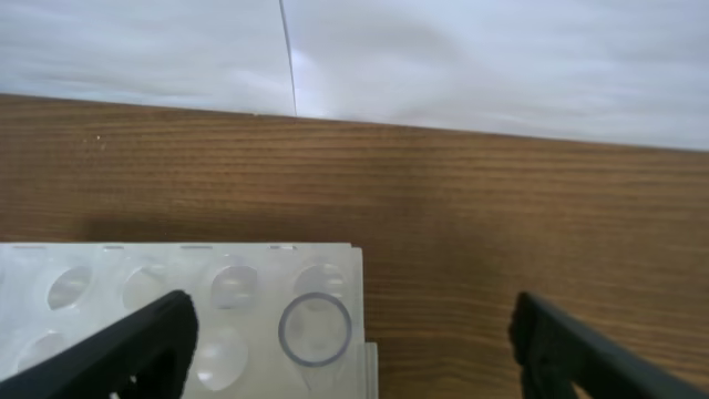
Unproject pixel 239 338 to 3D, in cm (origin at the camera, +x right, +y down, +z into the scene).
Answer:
(-3.8, 4.5, 12.0)

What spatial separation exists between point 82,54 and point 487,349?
1.122ft

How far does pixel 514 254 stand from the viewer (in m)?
0.235

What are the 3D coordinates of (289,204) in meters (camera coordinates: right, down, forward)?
(-0.045, 0.001, 0.250)

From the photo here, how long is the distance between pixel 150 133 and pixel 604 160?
13.94 inches

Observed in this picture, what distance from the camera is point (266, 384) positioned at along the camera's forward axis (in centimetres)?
11.7

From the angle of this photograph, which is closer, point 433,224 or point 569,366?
point 569,366

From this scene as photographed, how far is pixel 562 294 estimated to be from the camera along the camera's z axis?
0.222 metres

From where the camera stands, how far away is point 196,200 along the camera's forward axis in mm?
250

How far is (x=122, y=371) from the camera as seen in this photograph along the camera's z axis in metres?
0.067

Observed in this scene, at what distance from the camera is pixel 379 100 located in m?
0.274

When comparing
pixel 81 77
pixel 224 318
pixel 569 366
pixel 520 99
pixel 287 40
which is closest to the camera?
pixel 569 366

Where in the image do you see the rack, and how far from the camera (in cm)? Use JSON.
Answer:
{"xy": [132, 289], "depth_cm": 12.6}

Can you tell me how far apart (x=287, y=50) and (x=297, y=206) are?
106mm

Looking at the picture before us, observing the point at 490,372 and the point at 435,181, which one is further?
the point at 435,181

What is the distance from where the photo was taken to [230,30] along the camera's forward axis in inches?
9.29

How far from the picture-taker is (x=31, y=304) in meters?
0.123

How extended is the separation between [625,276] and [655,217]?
0.058 m
